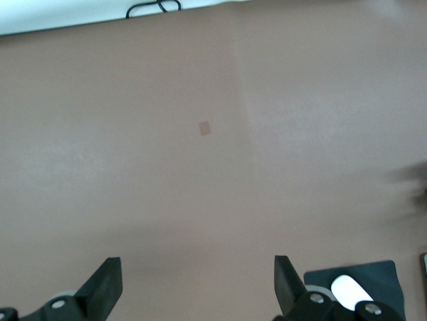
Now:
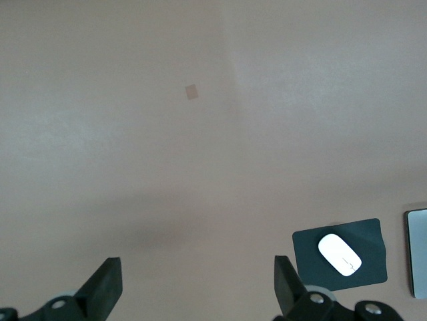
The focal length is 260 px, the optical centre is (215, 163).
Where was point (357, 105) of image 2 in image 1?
[366, 145]
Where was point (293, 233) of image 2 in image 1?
[305, 273]
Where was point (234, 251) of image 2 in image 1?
[243, 291]
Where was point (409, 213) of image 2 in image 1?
[425, 256]
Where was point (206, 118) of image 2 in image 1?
[218, 154]
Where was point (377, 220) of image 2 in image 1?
[392, 262]
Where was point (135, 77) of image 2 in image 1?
[151, 113]
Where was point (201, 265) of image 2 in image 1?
[208, 305]
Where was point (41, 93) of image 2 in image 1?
[60, 126]
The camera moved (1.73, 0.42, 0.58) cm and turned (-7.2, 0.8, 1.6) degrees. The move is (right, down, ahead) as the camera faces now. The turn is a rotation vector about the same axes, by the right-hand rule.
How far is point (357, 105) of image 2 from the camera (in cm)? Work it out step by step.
Match in image 1: (366, 145)
Lens distortion: small
Without the rotation = (366, 145) rotated by (7.2, -0.8, -1.6) degrees = (363, 108)
Parallax in x = 363 − 357 = 6 px, too small to triangulate
Estimated depth ≈ 57.5 cm
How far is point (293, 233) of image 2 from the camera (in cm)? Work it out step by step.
Match in image 1: (305, 273)
Lens distortion: small
Without the rotation = (305, 273) rotated by (7.2, -0.8, -1.6) degrees = (300, 233)
Parallax in x = 300 − 293 = 7 px, too small to triangulate
Estimated depth ≈ 60.6 cm
